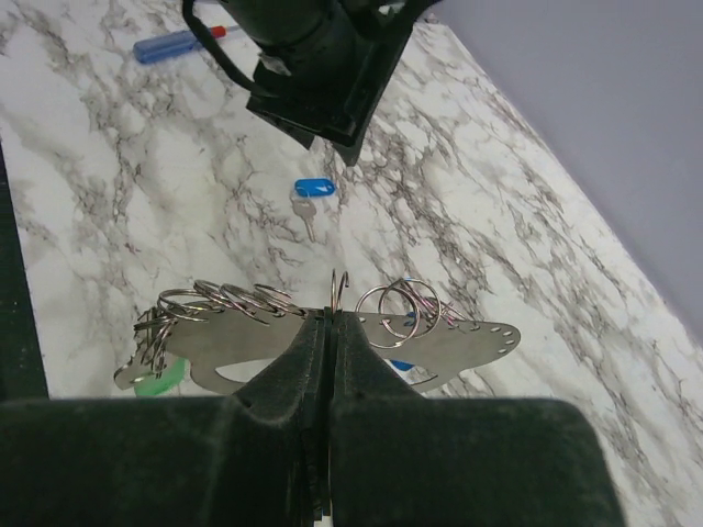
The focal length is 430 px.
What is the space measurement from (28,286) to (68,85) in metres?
0.23

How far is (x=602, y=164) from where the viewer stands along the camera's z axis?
648mm

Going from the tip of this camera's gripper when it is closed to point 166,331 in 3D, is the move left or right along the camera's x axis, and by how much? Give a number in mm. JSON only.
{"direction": "left", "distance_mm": 63}

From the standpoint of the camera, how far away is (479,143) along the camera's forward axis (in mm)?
636

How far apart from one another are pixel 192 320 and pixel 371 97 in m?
0.20

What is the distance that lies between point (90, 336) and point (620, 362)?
0.55 m

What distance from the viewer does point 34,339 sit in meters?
0.31

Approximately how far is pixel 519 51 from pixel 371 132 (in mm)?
353

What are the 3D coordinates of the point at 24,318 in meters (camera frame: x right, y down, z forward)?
(-0.244, 0.039, 0.315)

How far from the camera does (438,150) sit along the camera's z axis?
591 millimetres

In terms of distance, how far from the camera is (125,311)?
0.34 m

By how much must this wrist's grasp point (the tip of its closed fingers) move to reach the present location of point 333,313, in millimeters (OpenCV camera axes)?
(-1, -4, -9)

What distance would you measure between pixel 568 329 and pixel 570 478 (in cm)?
53.0

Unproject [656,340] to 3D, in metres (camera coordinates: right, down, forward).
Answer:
(0.387, 0.095, 0.546)

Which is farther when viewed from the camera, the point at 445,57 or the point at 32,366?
the point at 445,57

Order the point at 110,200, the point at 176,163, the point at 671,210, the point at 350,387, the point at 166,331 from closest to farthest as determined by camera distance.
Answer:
the point at 350,387, the point at 166,331, the point at 110,200, the point at 176,163, the point at 671,210

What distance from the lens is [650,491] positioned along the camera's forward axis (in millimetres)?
423

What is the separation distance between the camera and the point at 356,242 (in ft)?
1.50

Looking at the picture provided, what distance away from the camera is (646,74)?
569 millimetres

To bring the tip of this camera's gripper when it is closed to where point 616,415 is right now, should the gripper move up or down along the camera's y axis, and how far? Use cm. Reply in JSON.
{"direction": "down", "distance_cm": 14.1}

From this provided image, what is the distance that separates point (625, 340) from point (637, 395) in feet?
0.23

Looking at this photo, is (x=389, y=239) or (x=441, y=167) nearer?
(x=389, y=239)

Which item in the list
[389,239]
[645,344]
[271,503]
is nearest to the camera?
[271,503]

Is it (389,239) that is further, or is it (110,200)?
(389,239)

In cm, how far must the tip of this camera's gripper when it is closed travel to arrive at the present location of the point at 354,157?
22.8

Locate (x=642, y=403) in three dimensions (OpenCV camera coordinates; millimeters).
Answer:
(325, 155, 481)

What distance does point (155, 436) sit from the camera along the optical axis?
1.23 inches
